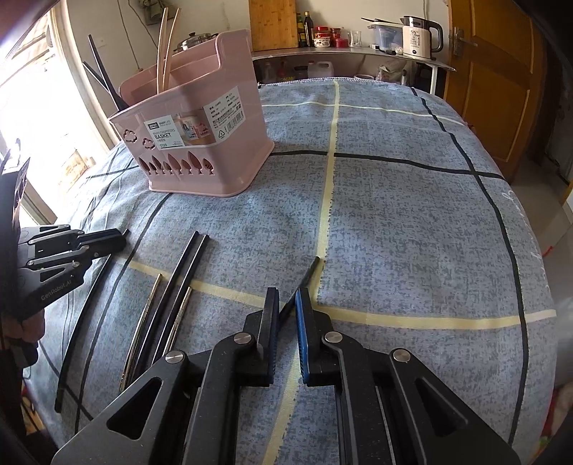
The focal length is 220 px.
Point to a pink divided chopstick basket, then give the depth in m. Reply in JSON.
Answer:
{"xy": [193, 143], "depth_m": 0.157}

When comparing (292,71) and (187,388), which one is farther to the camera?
(292,71)

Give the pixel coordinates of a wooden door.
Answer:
[501,71]

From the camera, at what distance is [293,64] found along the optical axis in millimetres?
1066

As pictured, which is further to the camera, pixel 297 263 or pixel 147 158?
pixel 147 158

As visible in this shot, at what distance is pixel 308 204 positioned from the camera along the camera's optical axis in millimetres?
169

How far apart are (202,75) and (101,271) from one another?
0.210 m

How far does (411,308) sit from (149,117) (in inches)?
9.43

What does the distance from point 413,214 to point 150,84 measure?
10.86 inches

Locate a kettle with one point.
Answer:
(417,37)

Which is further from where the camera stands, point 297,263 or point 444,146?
point 444,146

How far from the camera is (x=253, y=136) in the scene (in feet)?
0.645

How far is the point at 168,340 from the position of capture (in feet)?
0.398

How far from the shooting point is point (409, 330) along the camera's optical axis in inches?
4.04

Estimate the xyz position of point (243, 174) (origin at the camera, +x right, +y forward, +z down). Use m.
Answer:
(-0.039, 0.195, -0.061)

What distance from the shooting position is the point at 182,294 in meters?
0.140

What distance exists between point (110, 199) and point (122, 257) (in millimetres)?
139

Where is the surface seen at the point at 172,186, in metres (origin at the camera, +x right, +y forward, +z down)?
(-0.124, 0.215, -0.060)

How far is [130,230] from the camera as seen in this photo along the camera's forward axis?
0.633 feet

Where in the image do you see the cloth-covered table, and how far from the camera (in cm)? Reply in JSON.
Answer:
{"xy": [412, 232], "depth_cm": 13.8}

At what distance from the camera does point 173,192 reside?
0.216 meters
